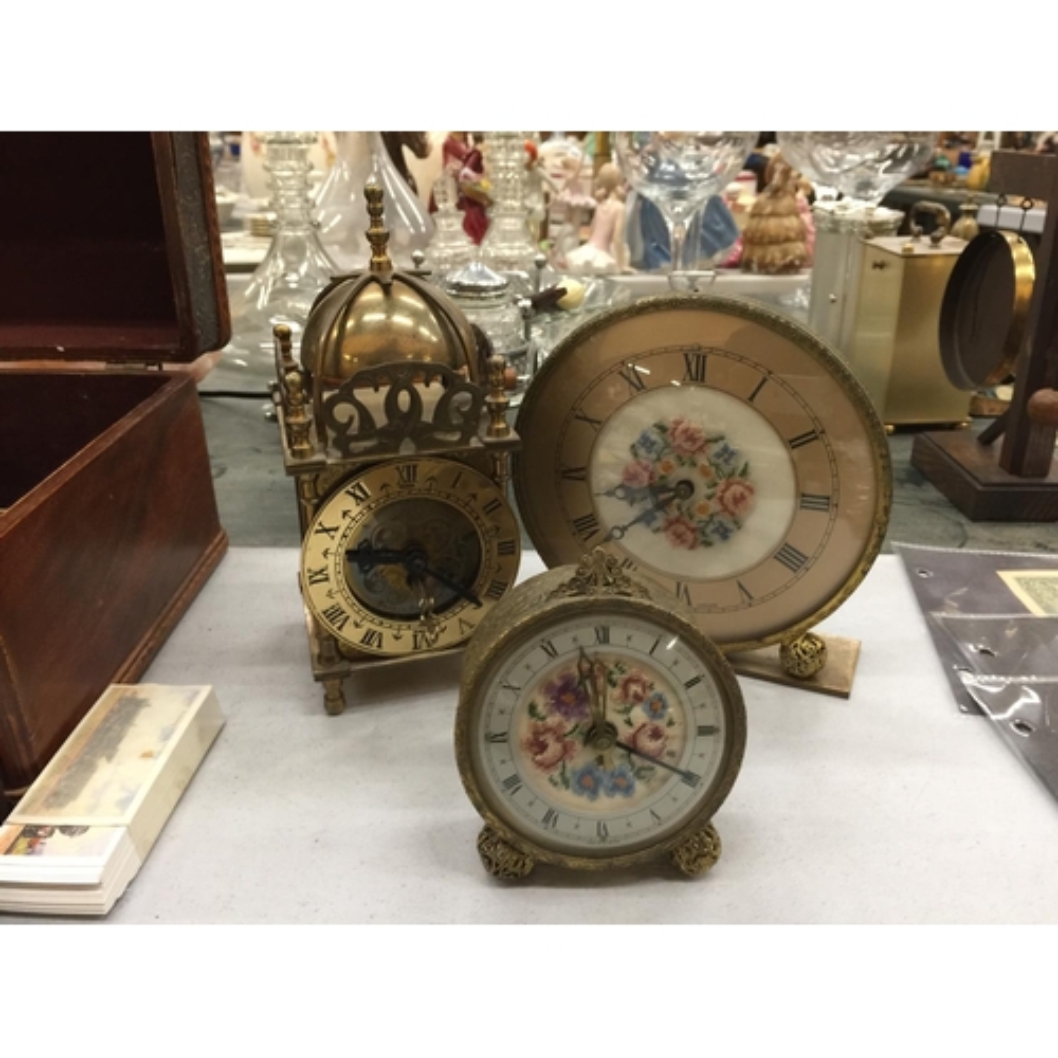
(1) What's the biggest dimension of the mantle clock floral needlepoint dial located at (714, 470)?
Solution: Roughly 0.154 metres.
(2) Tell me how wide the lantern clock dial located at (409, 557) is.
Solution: Roughly 0.072 metres.
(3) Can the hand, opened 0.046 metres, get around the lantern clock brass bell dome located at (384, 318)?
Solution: No.
